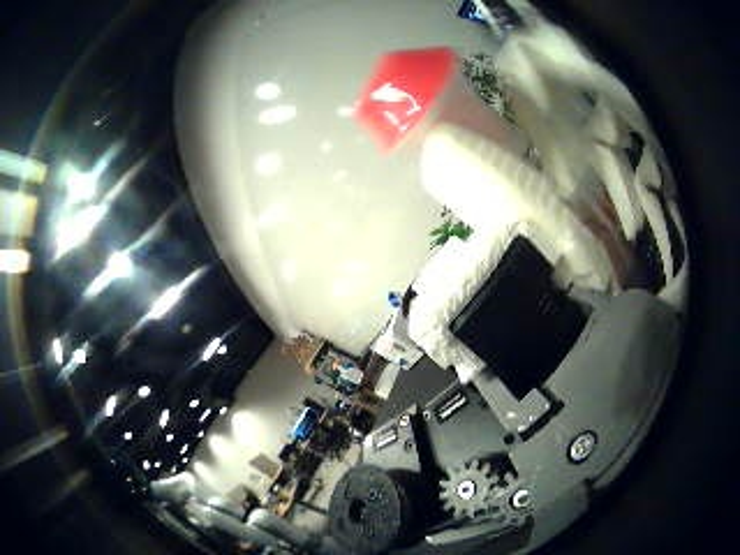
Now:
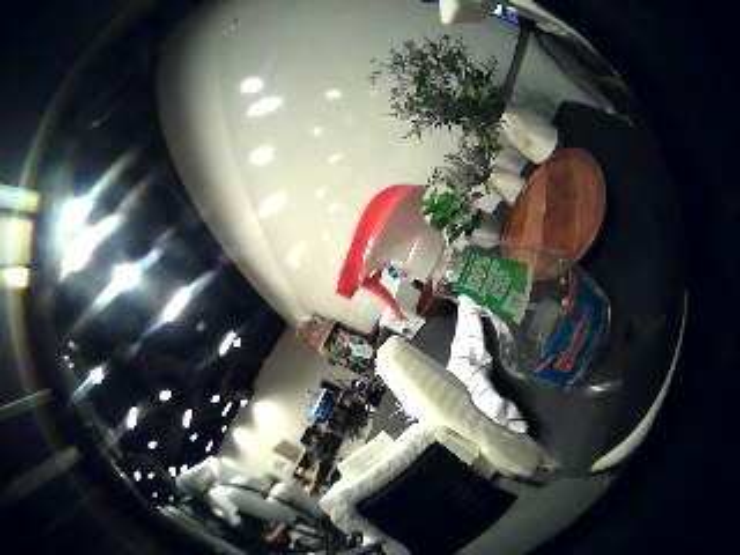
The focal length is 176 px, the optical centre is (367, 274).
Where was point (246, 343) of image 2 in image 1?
[231, 351]
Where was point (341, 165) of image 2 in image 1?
[348, 182]
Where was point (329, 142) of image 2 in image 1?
[337, 159]
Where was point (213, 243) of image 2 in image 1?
[210, 246]
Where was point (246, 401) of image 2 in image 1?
[225, 410]
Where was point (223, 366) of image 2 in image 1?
[205, 371]
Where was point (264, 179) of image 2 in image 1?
[268, 187]
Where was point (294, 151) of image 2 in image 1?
[302, 162]
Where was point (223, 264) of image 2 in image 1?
[216, 267]
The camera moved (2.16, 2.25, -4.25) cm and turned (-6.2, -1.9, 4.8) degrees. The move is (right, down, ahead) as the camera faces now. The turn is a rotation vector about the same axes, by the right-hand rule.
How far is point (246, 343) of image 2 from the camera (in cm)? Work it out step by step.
Match in image 1: (231, 351)
Lens distortion: too large to triangulate
Depth by eye: about 425.3 cm
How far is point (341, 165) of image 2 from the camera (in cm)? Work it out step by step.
Match in image 1: (348, 182)
Lens distortion: too large to triangulate
Depth by eye: about 72.6 cm
